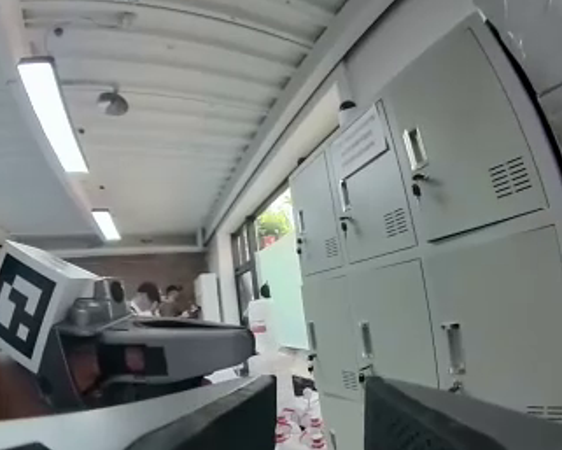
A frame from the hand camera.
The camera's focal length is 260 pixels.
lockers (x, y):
(454, 260)
